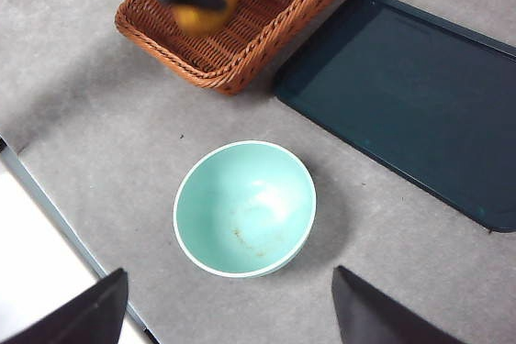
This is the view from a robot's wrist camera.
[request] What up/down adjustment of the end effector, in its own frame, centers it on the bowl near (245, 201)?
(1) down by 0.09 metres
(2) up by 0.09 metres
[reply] 1
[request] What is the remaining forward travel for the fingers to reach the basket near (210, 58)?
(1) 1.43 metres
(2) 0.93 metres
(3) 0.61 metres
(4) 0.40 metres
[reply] 4
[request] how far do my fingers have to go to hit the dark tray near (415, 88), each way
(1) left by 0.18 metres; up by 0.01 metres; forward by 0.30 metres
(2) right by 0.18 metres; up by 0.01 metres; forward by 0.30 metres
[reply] 2
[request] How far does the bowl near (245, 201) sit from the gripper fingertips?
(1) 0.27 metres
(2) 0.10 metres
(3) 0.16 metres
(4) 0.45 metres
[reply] 1
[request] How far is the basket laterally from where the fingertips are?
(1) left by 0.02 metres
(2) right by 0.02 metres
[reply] 1
